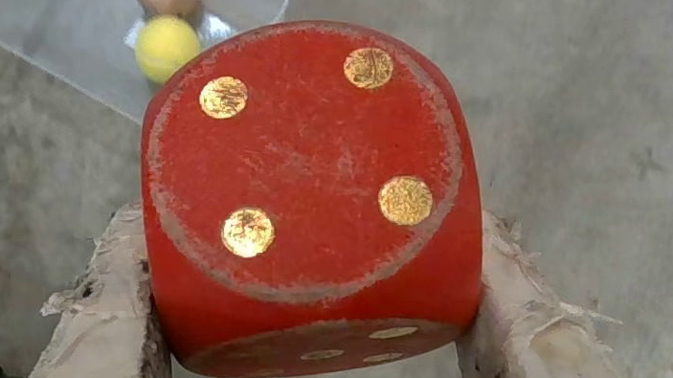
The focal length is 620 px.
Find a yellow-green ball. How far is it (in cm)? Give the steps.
Pixel: (168, 45)
Endpoints: (138, 67), (189, 24)
Apparent span = √((189 - 138)² + (67 - 24)²) = 67 px
Physical span ≈ 6.4 cm
Distance from the camera = focal length · physical span / apparent span = 620 · 6.4 / 67 = 59.2 cm
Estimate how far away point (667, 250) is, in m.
0.595
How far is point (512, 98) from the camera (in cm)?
61.4
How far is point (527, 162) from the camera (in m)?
0.608
